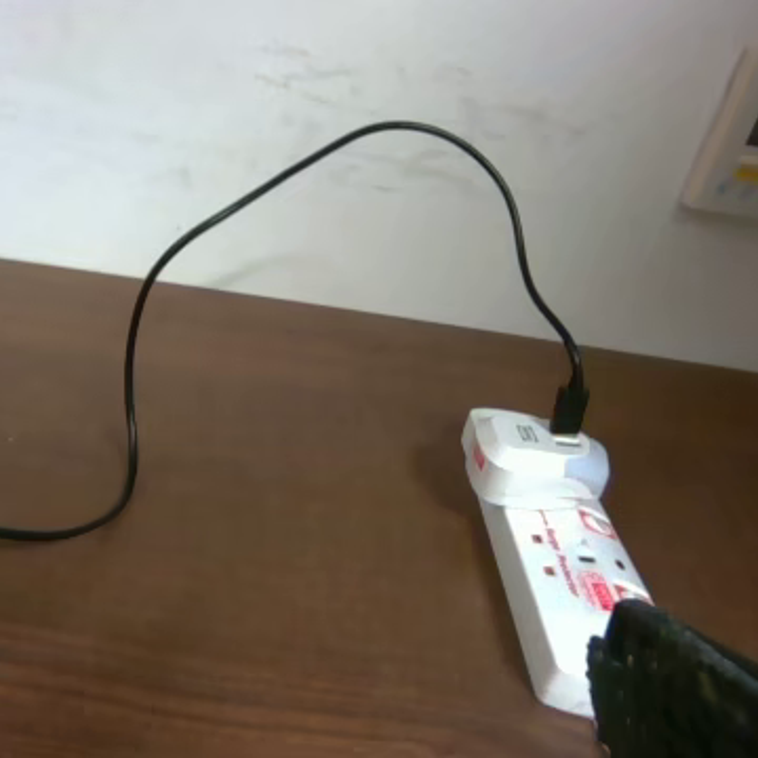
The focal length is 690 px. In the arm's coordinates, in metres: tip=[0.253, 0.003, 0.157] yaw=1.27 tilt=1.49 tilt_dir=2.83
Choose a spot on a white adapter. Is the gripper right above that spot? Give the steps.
White adapter: pixel (521, 455)
Going straight down, the gripper lands: below the picture
Offset right in the picture ≈ 0.140 m
Offset up in the picture ≈ 0.227 m
Picture right, in the arm's axes = (cos(yaw), sin(yaw)) = (cos(1.27), sin(1.27)) = (0.296, 0.955)
Picture up, in the arm's axes = (-sin(yaw), cos(yaw)) = (-0.955, 0.296)
Move = offset right × picture right + offset up × picture up = 0.140 × (0.296, 0.955) + 0.227 × (-0.955, 0.296) = (-0.175, 0.201) m
Goal = tip + move = (0.253, 0.003) + (-0.175, 0.201) = (0.078, 0.204) m
Distance to move = √((-0.175)² + 0.201²) = 0.267 m
Lined up (within 0.02 m)? 0.267 ≥ 0.02, so no
